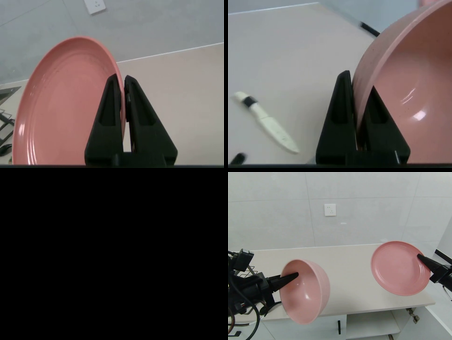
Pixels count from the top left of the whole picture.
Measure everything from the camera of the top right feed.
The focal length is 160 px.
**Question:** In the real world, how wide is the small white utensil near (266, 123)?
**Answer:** 1.2 inches

